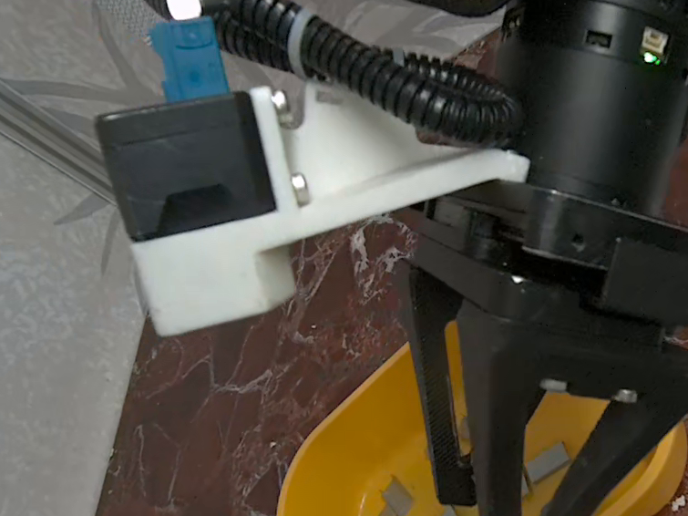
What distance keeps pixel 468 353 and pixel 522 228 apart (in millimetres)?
32

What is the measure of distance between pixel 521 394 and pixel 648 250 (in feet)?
0.142

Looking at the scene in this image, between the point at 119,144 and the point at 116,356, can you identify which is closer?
the point at 119,144

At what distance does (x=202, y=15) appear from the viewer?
0.452ft

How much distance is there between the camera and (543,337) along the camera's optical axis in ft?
0.436

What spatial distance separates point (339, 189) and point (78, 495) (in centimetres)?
66.5

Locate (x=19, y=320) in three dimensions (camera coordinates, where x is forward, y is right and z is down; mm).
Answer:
(757, -330, 64)

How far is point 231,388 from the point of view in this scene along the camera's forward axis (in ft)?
2.055

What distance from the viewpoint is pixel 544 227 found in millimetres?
122

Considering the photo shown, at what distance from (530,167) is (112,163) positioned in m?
0.092

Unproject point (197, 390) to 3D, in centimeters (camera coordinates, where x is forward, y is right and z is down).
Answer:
(66.3, -13.6, 12.5)

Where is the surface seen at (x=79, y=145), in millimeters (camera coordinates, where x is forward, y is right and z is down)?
(870, -311, -129)

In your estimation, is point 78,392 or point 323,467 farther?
point 78,392

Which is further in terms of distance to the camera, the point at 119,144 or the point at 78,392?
the point at 78,392

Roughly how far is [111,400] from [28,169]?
0.281 metres

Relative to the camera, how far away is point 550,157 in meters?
0.147

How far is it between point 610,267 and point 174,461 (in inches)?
22.62

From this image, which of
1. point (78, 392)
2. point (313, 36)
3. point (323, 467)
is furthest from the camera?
point (78, 392)

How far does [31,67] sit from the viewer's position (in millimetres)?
801

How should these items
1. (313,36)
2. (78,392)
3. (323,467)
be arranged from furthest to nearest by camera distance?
(78,392) > (323,467) > (313,36)

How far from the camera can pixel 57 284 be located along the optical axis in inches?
31.79

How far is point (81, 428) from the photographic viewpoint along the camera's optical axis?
2.462ft

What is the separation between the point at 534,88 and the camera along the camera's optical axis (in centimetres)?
15.1
